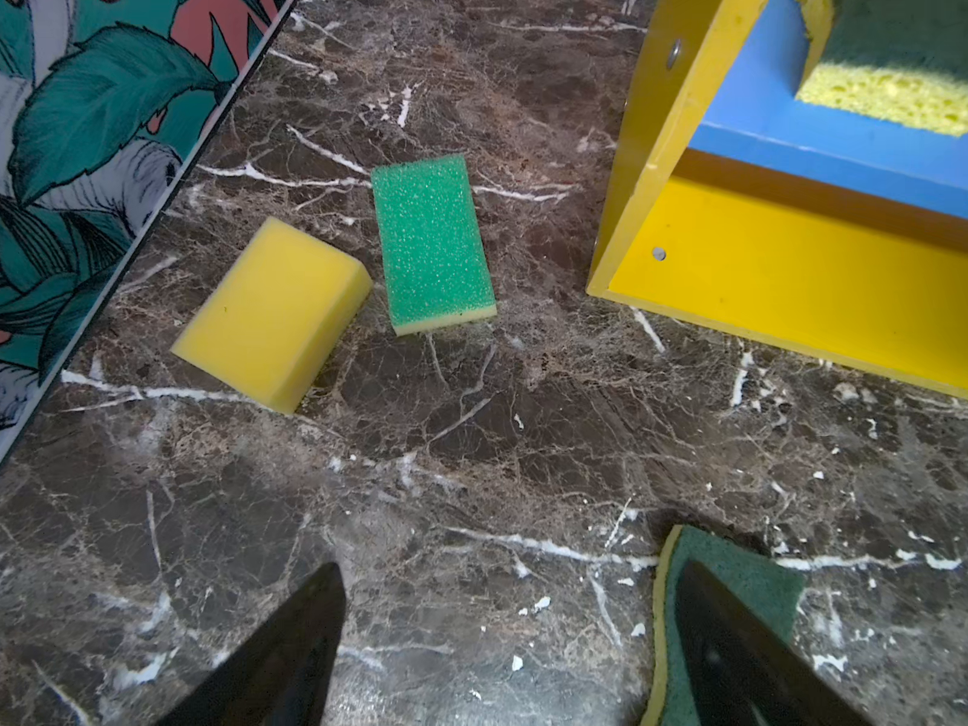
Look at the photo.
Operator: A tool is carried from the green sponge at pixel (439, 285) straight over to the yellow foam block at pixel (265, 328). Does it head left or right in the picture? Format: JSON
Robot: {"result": "left"}
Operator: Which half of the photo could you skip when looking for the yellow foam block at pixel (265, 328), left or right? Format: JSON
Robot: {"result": "right"}
